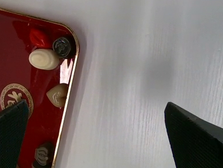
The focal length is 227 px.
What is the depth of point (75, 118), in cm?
28.8
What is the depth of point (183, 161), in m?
0.12
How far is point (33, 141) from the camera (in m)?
0.31
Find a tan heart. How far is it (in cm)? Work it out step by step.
Location: (57, 95)
Endpoints: (54, 105), (58, 84)
Size in the image = √((58 - 54)² + (105 - 84)²) = 21 px
True size ≈ 2.7 cm
Depth = focal length · true size / size in the image = 227 · 2.7 / 21 = 29.2 cm
